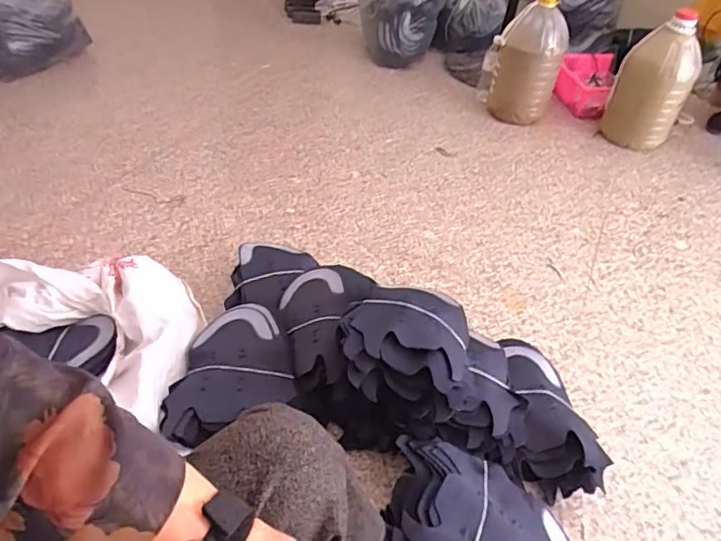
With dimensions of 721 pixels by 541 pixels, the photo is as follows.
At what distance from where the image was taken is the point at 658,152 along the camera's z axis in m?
1.613

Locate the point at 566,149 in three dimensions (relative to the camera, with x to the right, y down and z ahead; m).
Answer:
(0.608, -0.360, 1.578)

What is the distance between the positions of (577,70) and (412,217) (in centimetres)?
94.0

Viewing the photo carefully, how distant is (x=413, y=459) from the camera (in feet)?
2.650

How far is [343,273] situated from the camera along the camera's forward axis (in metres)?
1.003

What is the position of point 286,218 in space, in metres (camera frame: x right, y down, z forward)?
(-0.182, -0.129, 1.287)

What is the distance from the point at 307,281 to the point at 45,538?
2.379ft

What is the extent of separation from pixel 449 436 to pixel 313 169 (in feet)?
2.692

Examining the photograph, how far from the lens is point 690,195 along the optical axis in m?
1.479

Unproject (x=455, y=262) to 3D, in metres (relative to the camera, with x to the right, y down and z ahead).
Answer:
(0.217, -0.021, 1.234)

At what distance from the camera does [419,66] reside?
6.058 ft

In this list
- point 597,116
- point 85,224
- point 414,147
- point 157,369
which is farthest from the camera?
point 597,116

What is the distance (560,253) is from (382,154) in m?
0.533

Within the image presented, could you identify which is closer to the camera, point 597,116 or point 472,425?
point 472,425

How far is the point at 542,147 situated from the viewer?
156.9cm

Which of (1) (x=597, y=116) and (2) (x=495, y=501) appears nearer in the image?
(2) (x=495, y=501)

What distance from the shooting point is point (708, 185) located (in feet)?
4.973

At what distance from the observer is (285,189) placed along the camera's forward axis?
1353 mm

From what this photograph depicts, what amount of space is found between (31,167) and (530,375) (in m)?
1.385

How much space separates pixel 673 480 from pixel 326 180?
95.9 cm

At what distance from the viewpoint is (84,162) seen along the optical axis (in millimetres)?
1409

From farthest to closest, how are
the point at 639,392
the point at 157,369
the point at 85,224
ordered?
the point at 85,224 → the point at 639,392 → the point at 157,369
